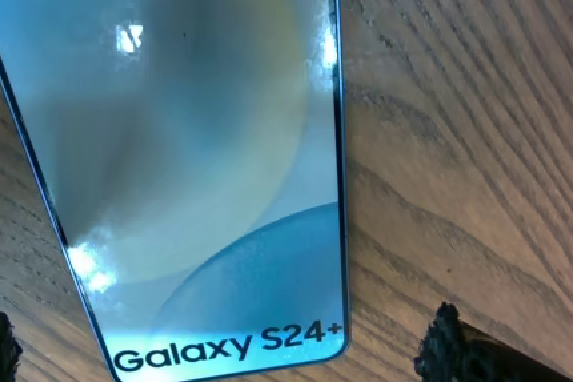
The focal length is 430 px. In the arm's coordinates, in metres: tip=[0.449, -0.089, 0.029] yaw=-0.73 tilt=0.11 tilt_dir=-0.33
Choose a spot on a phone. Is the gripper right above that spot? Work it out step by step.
Phone: at (164, 43)
Going straight down, the gripper lands at: (213, 268)
Gap right in the image ≈ -0.010 m
Gap up in the image ≈ 0.059 m
Image right, in the arm's axes = (cos(yaw), sin(yaw)) = (cos(-0.73), sin(-0.73)) = (0.745, -0.667)
Image up, in the arm's axes = (-sin(yaw), cos(yaw)) = (0.667, 0.745)
Move = gap right × image right + gap up × image up = -0.010 × (0.745, -0.667) + 0.059 × (0.667, 0.745) = (0.032, 0.051) m
New position = tip + move = (0.449, -0.089) + (0.032, 0.051) = (0.481, -0.038) m
Distance to move = √(0.032² + 0.051²) = 0.060 m
Lined up (within 0.02 m)? 0.060 ≥ 0.02, so no
